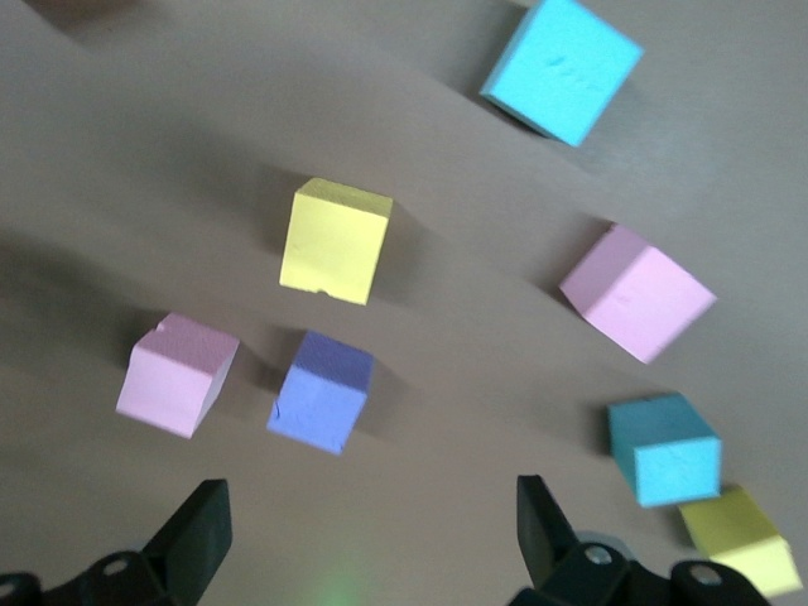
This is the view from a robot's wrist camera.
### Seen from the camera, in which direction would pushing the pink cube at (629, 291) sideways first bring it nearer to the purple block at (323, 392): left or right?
Left.

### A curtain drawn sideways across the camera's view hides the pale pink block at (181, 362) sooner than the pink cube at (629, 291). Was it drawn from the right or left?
Left.

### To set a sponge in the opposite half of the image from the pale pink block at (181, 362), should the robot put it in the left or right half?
Right.

